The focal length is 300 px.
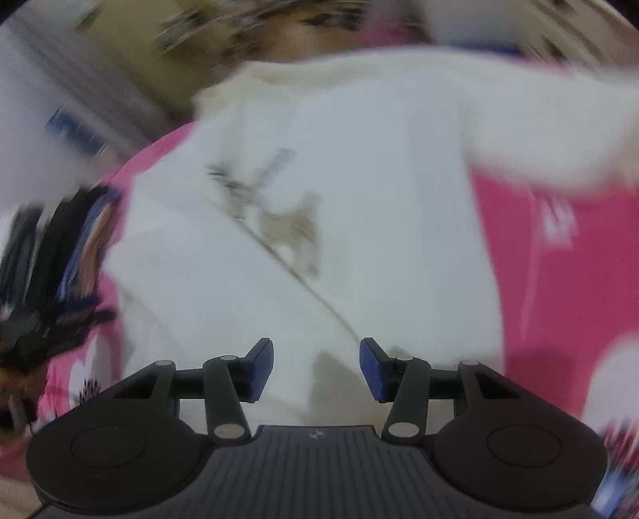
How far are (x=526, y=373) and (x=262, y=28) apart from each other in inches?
103.98

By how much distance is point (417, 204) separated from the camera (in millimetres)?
215

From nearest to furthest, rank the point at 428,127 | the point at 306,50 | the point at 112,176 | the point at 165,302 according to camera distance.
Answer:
the point at 428,127 < the point at 165,302 < the point at 112,176 < the point at 306,50

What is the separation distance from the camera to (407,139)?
234 millimetres

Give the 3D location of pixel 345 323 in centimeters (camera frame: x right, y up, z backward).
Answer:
(1.8, -3.2, -20.5)

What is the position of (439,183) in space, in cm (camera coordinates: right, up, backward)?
(9.5, 7.4, -21.5)

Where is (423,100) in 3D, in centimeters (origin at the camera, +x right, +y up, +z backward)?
(10.0, 17.0, -23.7)

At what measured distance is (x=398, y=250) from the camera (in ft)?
0.686

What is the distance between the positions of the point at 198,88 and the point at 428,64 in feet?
6.422

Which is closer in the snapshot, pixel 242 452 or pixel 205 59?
pixel 242 452

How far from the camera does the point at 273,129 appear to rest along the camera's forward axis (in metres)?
0.315

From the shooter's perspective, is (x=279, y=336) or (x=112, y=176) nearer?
(x=279, y=336)

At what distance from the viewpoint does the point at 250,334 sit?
230 mm

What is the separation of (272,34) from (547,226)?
2.391 meters

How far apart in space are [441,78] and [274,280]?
10.12 inches

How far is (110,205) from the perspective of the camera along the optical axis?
1.430ft

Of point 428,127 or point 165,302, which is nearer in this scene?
point 428,127

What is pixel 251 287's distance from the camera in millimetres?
244

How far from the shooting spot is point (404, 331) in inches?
7.37

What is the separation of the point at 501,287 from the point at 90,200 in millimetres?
586

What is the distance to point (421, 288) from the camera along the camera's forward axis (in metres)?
0.192

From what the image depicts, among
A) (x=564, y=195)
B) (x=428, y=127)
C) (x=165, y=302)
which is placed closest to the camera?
(x=564, y=195)

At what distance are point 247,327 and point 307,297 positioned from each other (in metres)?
0.056
